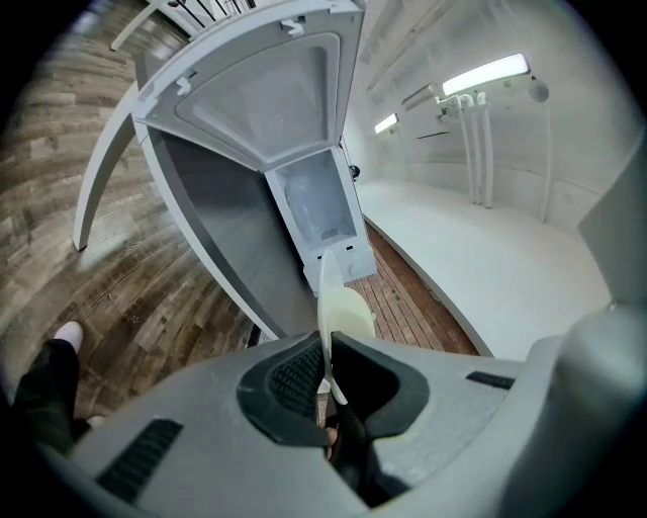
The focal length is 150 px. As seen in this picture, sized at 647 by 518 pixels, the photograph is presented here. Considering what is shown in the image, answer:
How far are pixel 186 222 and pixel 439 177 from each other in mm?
3570

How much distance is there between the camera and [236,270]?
0.708 ft

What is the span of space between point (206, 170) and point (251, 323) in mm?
1293

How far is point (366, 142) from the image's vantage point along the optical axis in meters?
4.285

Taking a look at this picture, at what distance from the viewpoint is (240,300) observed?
252 mm

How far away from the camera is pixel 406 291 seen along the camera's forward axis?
3.375 ft

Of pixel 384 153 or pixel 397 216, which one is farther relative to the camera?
pixel 384 153

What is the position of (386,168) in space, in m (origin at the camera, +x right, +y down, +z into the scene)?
(1.996, -2.841, 4.363)

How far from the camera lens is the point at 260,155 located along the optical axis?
299mm

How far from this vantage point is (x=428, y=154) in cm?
242.1

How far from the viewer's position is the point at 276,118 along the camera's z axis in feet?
0.645

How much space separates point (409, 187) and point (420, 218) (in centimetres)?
172.2

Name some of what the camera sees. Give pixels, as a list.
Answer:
- plate [326, 294]

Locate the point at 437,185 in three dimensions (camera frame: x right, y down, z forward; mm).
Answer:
(2230, -1402, 2483)

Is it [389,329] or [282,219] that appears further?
[389,329]

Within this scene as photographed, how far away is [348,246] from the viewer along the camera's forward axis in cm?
51.4

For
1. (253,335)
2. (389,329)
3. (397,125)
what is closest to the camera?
(389,329)

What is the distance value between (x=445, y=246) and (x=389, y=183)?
3319 mm
